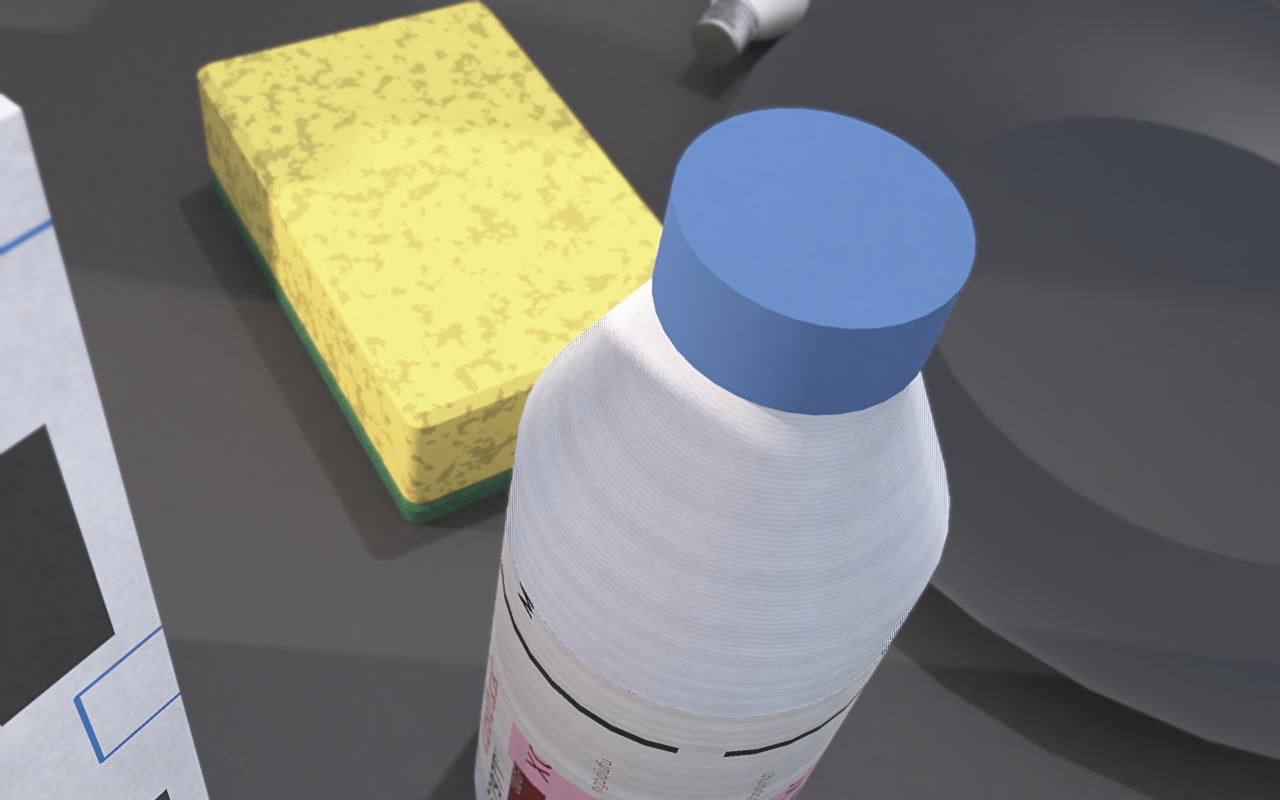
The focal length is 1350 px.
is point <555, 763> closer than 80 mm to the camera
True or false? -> false
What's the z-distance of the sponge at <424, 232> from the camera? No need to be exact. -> around 265 mm
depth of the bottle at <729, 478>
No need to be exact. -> around 138 mm
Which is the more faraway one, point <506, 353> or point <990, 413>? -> point <990, 413>
